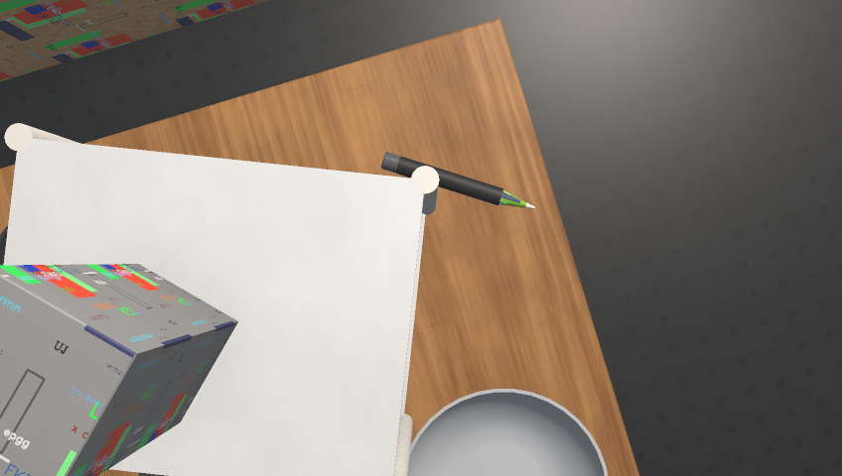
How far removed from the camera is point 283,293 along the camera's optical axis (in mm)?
590

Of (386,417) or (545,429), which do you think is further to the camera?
(545,429)

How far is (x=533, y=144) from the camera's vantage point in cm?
86.8

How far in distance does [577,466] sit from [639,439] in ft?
2.368

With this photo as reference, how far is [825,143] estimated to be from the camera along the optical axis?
1.530 meters

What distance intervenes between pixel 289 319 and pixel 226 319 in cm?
4.0

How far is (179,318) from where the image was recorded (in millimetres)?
497

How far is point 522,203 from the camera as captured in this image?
33.69 inches

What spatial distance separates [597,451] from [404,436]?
0.587 feet

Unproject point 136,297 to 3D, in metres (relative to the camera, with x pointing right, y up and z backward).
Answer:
(-0.147, -0.031, -0.488)

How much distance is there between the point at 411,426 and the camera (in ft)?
2.708

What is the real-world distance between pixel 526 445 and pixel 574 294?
145 millimetres

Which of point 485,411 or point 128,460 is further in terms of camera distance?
point 485,411

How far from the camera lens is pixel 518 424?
854 millimetres

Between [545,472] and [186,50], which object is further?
[186,50]

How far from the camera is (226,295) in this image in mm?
590

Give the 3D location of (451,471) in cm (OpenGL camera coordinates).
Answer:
(2.8, -21.3, -85.7)

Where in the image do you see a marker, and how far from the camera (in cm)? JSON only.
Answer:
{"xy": [455, 181], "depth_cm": 85.2}
